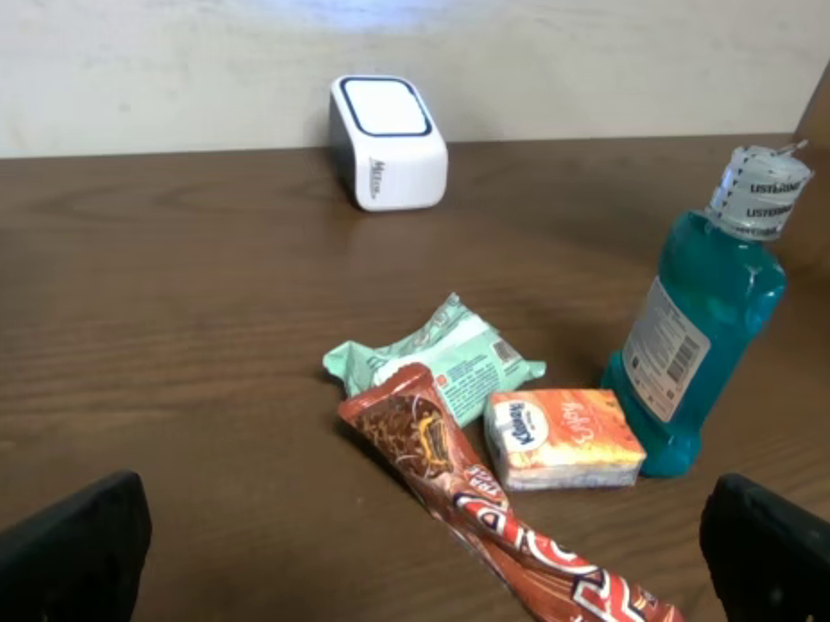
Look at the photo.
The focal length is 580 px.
Width of the small orange box at (561, 436) please. [inches]
2.1
If you measured straight from the brown-red snack bar at (472, 488) to the upright blue bottle at (696, 343) with a ruler, what would you get (inches)?
5.0
Which is closest to the camera between the white scanner at (386, 142) and the upright blue bottle at (696, 343)?
upright blue bottle
Estimate the real-world distance between the white scanner at (386, 142) and the pale green packet at (454, 352). [inches]
9.6
Which is farther away in this picture, the pale green packet at (454, 352) or the brown-red snack bar at (472, 488)?
pale green packet
Guess the length of the small orange box at (561, 436). [inches]
3.1
